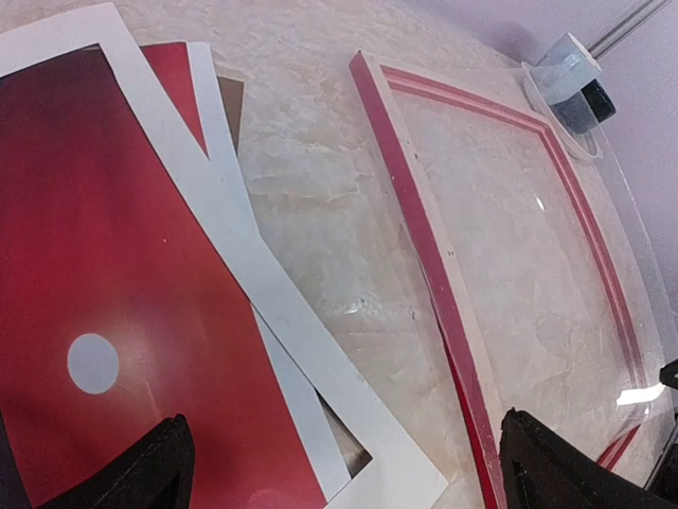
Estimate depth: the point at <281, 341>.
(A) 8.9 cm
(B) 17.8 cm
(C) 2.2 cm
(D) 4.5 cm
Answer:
(B) 17.8 cm
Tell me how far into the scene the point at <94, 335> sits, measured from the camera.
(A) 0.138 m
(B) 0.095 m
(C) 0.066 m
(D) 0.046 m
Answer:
(A) 0.138 m
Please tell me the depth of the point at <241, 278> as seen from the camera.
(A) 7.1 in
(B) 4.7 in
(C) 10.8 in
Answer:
(A) 7.1 in
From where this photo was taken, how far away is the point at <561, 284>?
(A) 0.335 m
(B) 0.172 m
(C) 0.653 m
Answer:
(A) 0.335 m
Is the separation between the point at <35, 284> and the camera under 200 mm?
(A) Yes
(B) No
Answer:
(A) Yes
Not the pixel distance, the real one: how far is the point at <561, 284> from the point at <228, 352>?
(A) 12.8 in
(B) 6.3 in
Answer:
(A) 12.8 in
